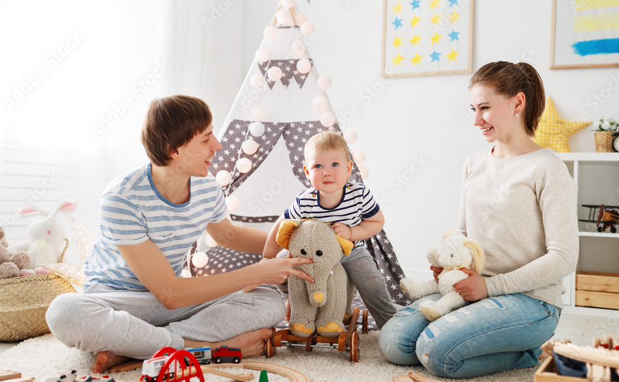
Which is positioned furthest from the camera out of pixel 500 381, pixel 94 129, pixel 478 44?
pixel 478 44

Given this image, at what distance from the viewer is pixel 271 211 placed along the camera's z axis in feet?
7.70

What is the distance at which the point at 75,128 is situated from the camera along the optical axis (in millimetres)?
2257

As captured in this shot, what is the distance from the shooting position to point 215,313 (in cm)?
154

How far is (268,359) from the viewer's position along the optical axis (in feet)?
5.12

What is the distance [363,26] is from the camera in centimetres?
324

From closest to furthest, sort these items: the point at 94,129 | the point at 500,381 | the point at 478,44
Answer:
the point at 500,381 → the point at 94,129 → the point at 478,44

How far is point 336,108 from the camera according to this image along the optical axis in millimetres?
3342

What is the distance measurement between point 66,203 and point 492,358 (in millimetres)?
1660

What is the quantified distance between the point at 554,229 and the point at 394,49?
203cm

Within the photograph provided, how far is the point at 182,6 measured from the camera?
2.94 metres

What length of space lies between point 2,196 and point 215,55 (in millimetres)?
1736

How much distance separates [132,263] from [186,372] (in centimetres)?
40

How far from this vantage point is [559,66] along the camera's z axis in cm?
281

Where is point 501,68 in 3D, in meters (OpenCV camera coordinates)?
(0.58, -0.37, 1.51)

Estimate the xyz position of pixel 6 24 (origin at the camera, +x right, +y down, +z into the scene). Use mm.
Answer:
(-1172, -645, 1941)

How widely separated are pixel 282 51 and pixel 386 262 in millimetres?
1097

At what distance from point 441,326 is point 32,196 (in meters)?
1.71

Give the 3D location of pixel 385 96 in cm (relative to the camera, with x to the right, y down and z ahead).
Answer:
(49, -60, 321)

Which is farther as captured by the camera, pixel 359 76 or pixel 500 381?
pixel 359 76

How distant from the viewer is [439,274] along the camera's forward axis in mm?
1629

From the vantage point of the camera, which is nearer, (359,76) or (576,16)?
(576,16)
